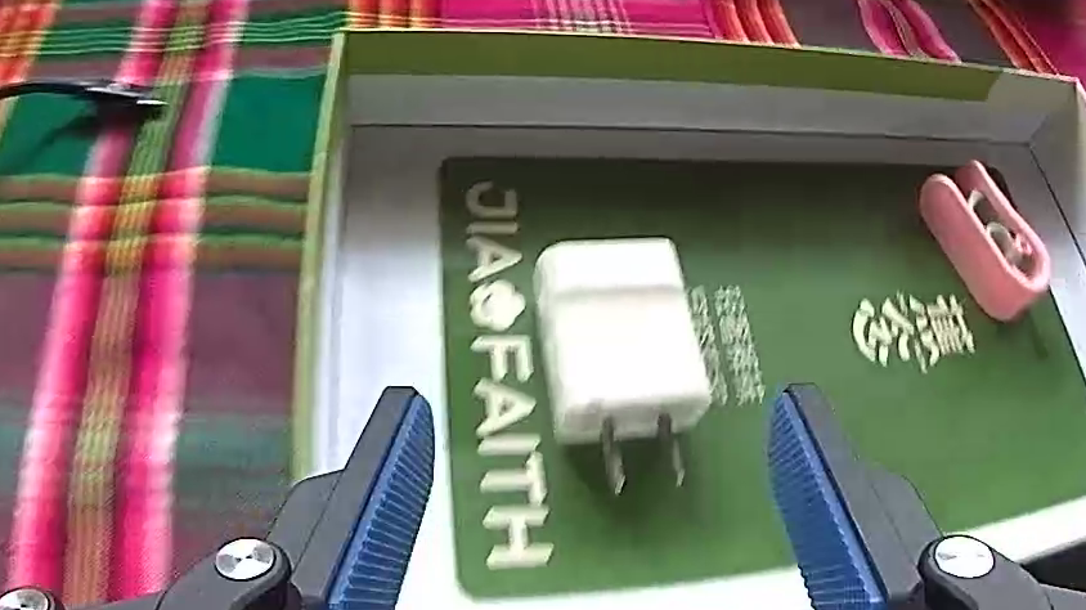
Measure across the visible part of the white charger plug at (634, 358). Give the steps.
True size: about 3.5 cm
Edge pixels: (545, 376), (700, 346)
Apparent size = sqrt((700 - 545)^2 + (376 - 346)^2) = 158 px
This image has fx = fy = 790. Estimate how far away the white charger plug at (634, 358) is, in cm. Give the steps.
Depth = focal length * true size / apparent size = 790 * 3.5 / 158 = 17.5 cm
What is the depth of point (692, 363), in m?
0.170
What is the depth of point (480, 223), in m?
0.206
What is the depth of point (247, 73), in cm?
22.6
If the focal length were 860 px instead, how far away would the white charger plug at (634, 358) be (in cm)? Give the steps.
Depth = focal length * true size / apparent size = 860 * 3.5 / 158 = 19.1 cm
